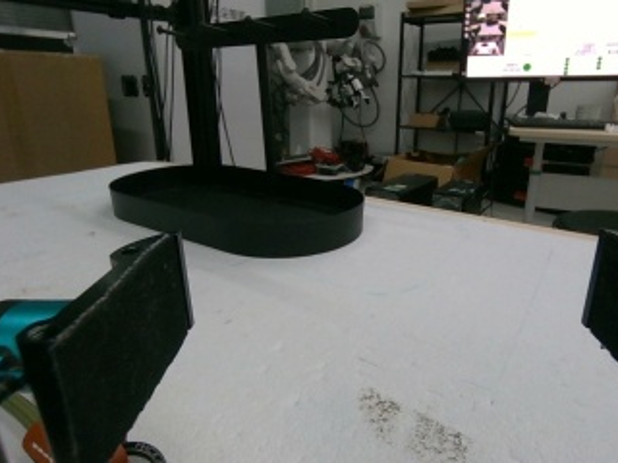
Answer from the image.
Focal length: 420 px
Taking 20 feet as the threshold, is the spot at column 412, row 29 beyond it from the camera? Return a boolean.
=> False
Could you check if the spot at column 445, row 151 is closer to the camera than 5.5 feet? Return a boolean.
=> False
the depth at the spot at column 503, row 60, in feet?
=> Approx. 5 feet.
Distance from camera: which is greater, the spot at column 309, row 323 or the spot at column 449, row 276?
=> The spot at column 449, row 276.
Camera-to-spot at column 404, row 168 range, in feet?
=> Approx. 9 feet.
